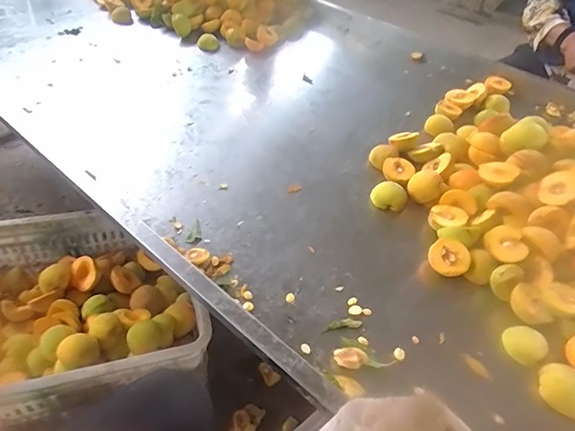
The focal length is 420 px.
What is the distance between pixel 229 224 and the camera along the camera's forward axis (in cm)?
69.3

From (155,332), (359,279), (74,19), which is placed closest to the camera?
(359,279)

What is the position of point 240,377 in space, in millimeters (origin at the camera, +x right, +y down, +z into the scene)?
(-109, 369, 956)

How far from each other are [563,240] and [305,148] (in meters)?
0.47

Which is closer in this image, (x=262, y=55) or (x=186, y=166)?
(x=186, y=166)

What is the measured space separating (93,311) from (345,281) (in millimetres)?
479

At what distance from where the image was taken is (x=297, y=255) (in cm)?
66.6

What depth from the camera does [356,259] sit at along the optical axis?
68.1 centimetres

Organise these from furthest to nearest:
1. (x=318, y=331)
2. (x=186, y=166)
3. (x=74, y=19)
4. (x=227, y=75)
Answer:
1. (x=74, y=19)
2. (x=227, y=75)
3. (x=186, y=166)
4. (x=318, y=331)

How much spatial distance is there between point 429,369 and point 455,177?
1.265 feet

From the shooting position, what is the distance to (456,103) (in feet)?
3.42

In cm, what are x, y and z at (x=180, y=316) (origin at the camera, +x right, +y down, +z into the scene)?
(-20.7, 19.4, 79.7)

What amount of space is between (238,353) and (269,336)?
49.8 cm

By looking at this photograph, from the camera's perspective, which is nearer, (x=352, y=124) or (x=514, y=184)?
(x=514, y=184)

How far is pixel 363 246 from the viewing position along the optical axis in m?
0.70

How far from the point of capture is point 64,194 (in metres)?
1.34

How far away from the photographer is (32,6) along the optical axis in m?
1.29

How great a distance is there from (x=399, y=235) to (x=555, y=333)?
0.26 m

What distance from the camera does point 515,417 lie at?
52.7 cm

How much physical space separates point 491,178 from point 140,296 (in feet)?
2.26

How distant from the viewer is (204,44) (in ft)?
3.87

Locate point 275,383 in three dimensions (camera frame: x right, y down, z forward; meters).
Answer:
(-0.028, 0.379, 0.952)

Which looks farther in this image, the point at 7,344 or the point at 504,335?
the point at 7,344
